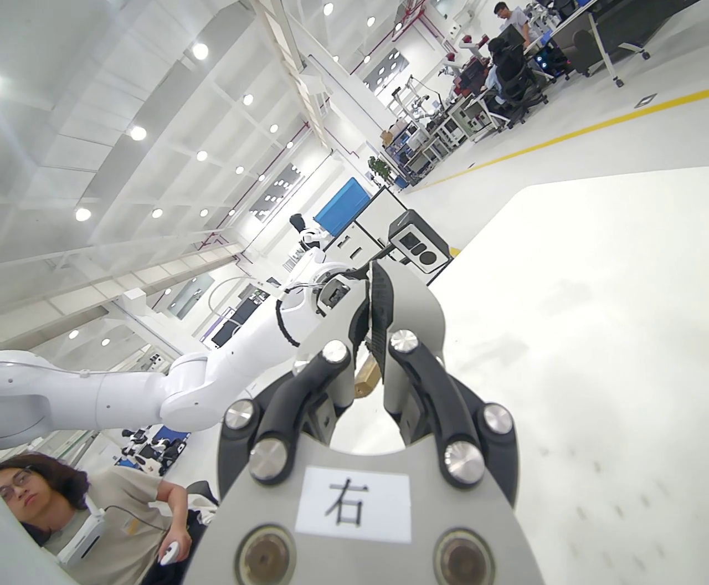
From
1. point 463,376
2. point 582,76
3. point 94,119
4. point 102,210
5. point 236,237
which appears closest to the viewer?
point 463,376

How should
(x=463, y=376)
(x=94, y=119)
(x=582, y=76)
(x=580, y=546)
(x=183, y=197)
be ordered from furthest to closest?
1. (x=183, y=197)
2. (x=582, y=76)
3. (x=94, y=119)
4. (x=463, y=376)
5. (x=580, y=546)

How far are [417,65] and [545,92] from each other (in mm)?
3200

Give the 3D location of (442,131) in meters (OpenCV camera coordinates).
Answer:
(1.803, -3.168, 5.655)

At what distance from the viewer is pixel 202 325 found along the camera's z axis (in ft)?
18.755

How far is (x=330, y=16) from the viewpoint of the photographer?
4.443 meters

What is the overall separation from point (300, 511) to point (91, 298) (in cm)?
547.2

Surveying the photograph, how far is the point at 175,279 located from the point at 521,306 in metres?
6.388

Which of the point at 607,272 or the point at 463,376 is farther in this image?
the point at 463,376

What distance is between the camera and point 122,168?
11.021 feet

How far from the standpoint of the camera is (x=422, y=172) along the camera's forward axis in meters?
6.091

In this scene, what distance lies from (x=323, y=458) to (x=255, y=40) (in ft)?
17.934

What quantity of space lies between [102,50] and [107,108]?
0.663 meters

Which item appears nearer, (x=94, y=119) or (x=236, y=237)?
(x=94, y=119)

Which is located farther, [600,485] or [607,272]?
[607,272]

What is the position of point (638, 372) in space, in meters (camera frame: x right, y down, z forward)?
(0.222, 0.076, 0.195)

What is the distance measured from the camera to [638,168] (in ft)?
4.420

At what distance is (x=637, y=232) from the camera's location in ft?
0.911

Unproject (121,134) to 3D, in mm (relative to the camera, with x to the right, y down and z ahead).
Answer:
(-2951, -1765, 2978)

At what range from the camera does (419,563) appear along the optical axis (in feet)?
0.162

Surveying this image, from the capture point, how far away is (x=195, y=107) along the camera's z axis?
376.3 centimetres

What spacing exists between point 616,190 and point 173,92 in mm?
4595

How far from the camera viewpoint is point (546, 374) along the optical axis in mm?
260
